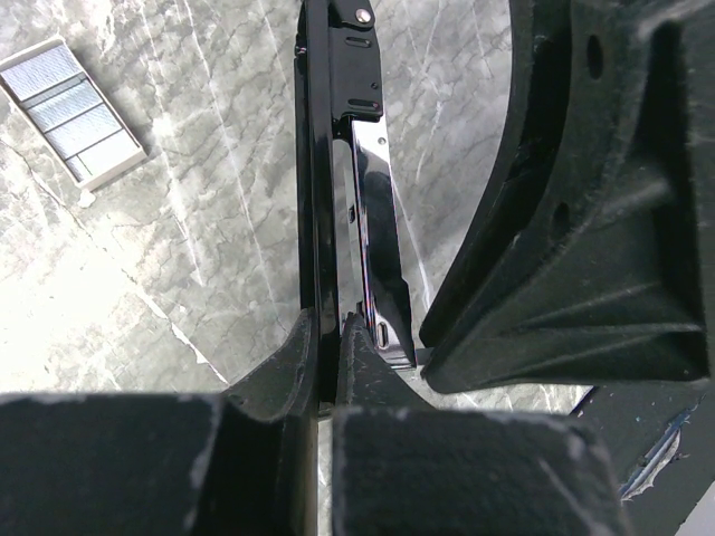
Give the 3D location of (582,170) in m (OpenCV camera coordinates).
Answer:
(0.040, -0.018, 0.077)

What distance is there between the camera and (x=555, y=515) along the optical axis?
0.096 feet

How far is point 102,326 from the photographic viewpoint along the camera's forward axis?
18.9 centimetres

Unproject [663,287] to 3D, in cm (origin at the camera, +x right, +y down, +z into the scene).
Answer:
(6.9, 0.4, 9.8)

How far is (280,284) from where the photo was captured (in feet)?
0.69

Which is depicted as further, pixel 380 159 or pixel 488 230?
pixel 380 159

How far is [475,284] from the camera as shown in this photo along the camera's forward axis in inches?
5.82

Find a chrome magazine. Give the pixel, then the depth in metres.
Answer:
(373, 222), 0.155 metres

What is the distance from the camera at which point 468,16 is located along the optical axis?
240 mm

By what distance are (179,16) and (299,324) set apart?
0.16 meters

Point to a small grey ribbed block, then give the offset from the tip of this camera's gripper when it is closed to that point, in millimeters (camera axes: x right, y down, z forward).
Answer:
(73, 113), offset (-113, -84, 32)

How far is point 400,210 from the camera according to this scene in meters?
0.23

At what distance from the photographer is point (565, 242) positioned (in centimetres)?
8.9

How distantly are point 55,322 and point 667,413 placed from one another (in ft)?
1.16

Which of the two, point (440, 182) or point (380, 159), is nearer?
point (380, 159)

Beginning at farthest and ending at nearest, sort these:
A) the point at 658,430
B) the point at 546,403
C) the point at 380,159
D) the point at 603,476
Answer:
the point at 658,430 → the point at 546,403 → the point at 380,159 → the point at 603,476

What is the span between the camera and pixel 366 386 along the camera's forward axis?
0.09 metres

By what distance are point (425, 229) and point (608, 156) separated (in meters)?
0.17

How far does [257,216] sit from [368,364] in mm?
129
